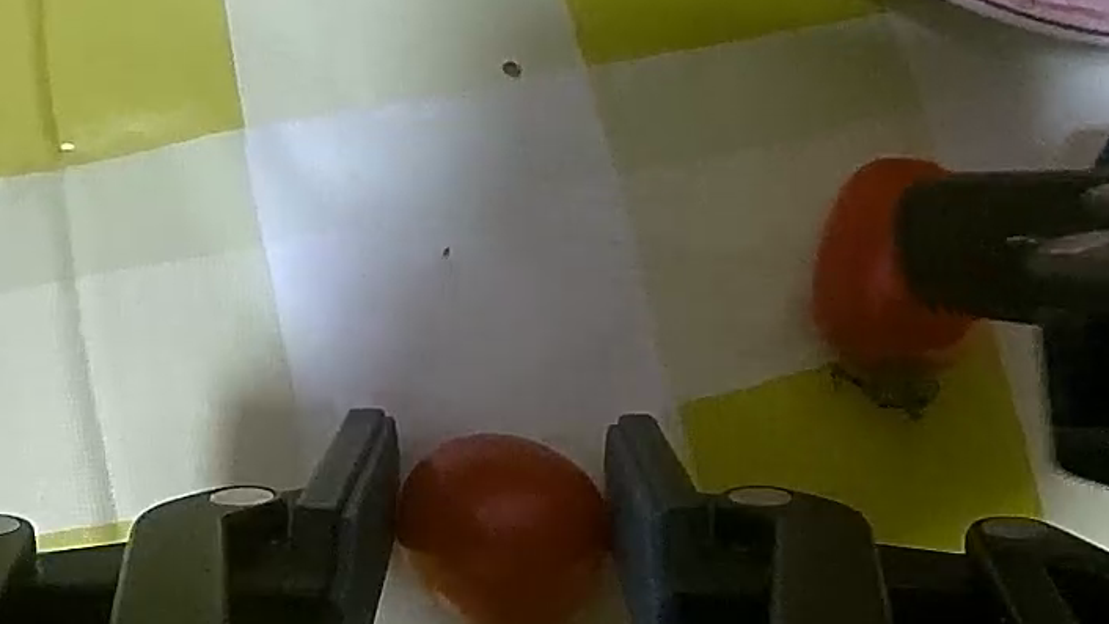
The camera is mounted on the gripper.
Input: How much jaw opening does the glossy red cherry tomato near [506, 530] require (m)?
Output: 0.028 m.
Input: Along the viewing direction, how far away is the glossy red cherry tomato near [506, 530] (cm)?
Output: 14.2 cm.
